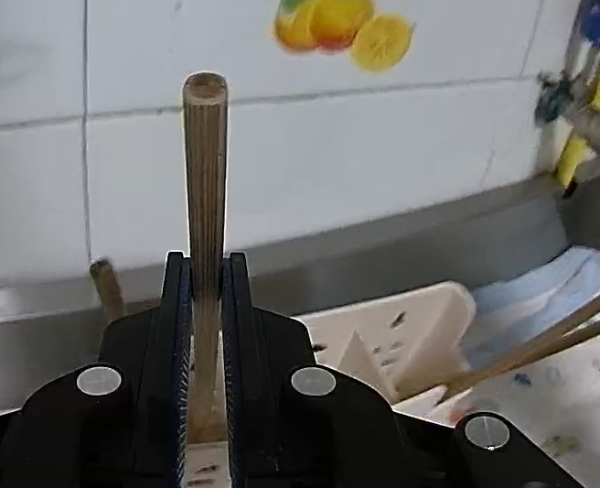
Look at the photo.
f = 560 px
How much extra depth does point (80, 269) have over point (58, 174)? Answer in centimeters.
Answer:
Approximately 5.0 centimetres.
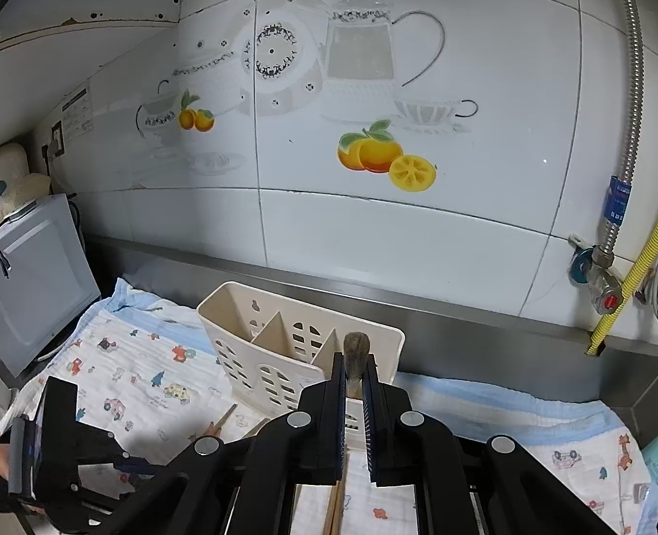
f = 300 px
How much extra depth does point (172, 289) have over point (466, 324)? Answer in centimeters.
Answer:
Approximately 16.1 centimetres.
